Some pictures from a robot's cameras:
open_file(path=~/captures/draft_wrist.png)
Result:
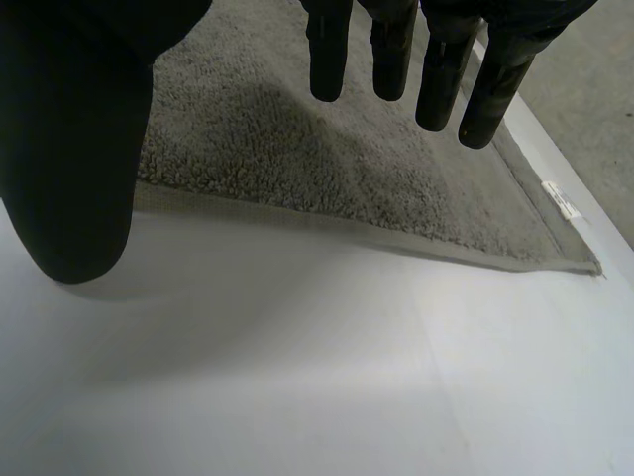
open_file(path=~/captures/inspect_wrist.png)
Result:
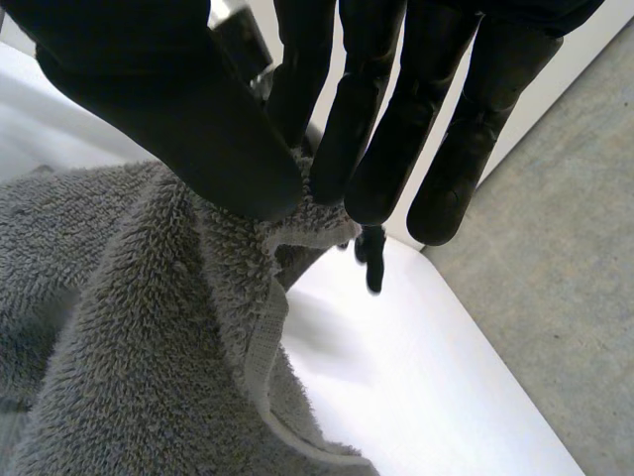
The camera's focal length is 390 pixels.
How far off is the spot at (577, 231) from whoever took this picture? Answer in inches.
26.8 inches

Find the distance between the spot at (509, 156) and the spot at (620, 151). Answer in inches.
8.5 inches

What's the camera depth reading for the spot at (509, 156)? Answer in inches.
34.0 inches

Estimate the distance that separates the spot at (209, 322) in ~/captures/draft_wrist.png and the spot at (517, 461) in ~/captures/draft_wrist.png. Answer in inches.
5.6 inches

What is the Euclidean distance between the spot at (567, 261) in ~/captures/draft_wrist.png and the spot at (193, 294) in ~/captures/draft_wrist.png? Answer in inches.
11.9 inches

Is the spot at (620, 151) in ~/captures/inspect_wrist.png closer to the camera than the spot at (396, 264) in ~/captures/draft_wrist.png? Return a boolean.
false

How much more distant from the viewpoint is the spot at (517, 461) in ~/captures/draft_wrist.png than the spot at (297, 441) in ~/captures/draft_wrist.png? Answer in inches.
1.7 inches

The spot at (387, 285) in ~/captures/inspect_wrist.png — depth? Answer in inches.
25.9 inches

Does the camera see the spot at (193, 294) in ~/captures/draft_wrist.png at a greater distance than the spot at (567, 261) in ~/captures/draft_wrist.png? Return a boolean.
false

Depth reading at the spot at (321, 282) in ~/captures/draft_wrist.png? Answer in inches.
6.1 inches

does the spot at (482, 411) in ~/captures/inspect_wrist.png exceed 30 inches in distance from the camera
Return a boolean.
false

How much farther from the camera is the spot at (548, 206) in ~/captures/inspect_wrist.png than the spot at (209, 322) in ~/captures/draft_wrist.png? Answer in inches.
24.5 inches

